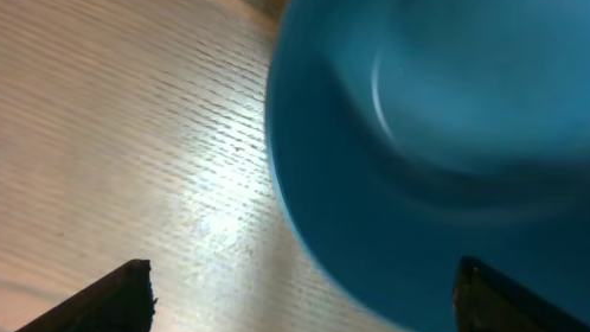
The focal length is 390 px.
[INFO] fingertip-to-blue bowl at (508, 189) lateral offset: right by 10 cm
[INFO] the blue bowl approach depth from the fingertips: 7 cm
